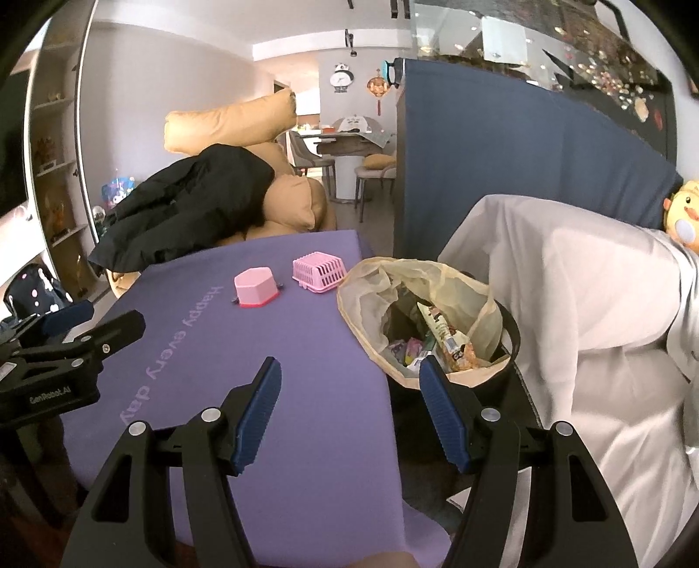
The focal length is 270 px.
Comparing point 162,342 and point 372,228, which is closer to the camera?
point 162,342

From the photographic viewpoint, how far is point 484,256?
1.562 ft

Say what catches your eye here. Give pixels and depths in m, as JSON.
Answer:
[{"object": "trash bin", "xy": [511, 332], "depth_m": 0.335}, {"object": "yellowish plastic bag", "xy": [371, 297], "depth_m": 0.349}, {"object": "white sheet", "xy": [568, 284], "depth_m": 0.247}, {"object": "collected trash", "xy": [446, 337], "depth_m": 0.328}]

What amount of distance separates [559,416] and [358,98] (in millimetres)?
4507

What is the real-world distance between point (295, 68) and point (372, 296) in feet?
17.606

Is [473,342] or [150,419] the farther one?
[473,342]

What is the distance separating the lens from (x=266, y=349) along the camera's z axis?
29.6cm

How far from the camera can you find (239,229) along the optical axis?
75.5 centimetres

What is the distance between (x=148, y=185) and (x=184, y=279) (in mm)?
530

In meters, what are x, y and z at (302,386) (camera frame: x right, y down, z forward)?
(-0.046, 0.090, 0.249)

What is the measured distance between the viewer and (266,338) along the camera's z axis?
312mm

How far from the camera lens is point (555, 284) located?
0.825ft

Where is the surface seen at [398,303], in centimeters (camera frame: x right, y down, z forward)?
(7.5, 1.3, 41.3)

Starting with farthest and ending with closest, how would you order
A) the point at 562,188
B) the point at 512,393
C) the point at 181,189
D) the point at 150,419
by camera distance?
the point at 181,189, the point at 562,188, the point at 512,393, the point at 150,419

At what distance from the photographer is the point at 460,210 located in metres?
0.506

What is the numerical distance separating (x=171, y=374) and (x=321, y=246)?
1.220 feet

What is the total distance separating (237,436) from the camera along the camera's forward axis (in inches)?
2.59

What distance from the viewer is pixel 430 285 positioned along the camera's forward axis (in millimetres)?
396
